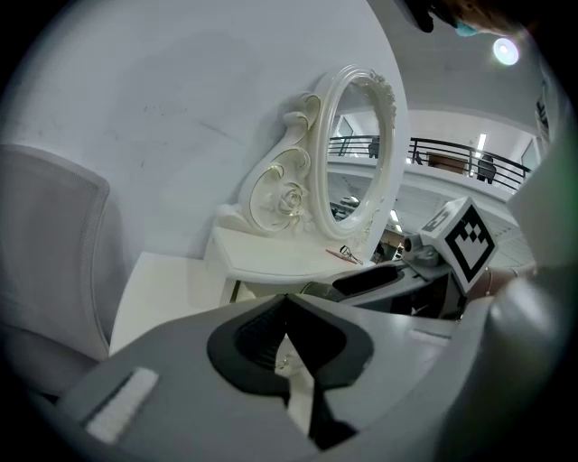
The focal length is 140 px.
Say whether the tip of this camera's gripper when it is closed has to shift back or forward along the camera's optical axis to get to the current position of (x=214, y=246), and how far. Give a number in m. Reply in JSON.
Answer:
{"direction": "forward", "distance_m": 0.087}

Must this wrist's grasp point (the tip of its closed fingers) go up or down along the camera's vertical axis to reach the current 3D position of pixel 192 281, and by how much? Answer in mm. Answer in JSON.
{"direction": "down", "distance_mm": 35}

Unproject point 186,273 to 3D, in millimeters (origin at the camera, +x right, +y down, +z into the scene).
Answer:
(-178, 78, 205)

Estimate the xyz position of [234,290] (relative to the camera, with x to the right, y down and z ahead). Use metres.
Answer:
(-0.069, 0.080, 0.166)

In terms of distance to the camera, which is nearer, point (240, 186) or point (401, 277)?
point (401, 277)

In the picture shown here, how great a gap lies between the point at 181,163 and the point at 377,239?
3.667 ft

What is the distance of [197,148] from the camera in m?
0.190

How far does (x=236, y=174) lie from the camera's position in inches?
9.65

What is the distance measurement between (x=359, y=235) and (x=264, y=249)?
52.0 centimetres

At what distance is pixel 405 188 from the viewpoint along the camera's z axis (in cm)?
243.1

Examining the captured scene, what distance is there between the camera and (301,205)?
31.7 centimetres

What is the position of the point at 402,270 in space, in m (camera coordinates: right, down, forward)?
(0.137, 0.048, 0.130)

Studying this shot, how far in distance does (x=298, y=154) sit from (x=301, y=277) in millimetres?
228

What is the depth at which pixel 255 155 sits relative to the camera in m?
0.251

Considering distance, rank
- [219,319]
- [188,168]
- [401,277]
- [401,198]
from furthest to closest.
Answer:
[401,198]
[188,168]
[401,277]
[219,319]

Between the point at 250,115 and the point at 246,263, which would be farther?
the point at 250,115

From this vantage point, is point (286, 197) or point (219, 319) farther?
point (286, 197)

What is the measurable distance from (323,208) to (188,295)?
34.0 centimetres

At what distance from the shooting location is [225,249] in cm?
16.7

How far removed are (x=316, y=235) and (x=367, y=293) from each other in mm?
284

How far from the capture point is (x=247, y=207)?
236mm

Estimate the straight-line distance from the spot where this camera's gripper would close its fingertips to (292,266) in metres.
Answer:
0.093

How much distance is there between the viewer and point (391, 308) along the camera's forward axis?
3.95 inches

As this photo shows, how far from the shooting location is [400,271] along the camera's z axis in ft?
0.426

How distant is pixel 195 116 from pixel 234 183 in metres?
0.143

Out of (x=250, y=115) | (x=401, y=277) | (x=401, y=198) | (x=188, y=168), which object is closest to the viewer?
(x=401, y=277)

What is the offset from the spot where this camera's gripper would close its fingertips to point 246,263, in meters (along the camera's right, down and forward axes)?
(-0.057, -0.013, 0.048)
